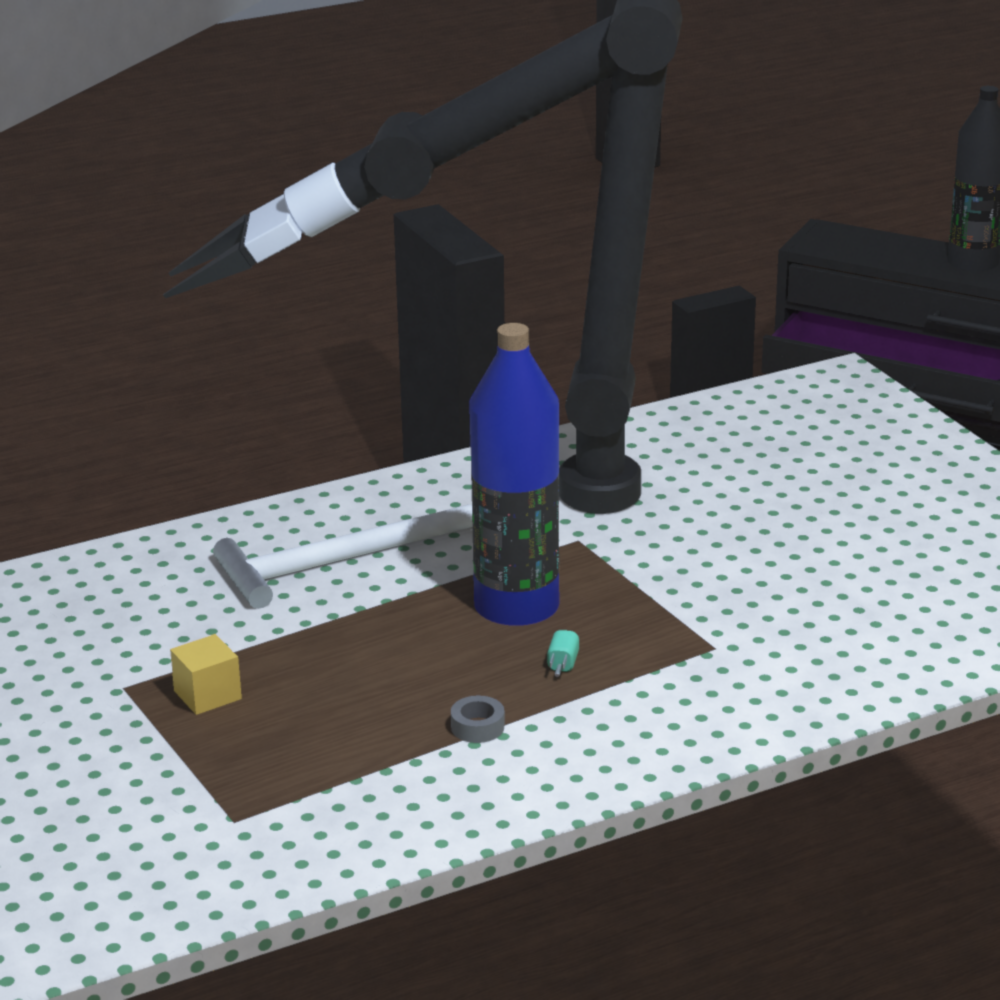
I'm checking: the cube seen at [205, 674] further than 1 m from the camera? Yep
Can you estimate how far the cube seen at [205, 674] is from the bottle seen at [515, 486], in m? 0.35 m
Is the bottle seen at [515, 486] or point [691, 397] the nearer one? The bottle seen at [515, 486]
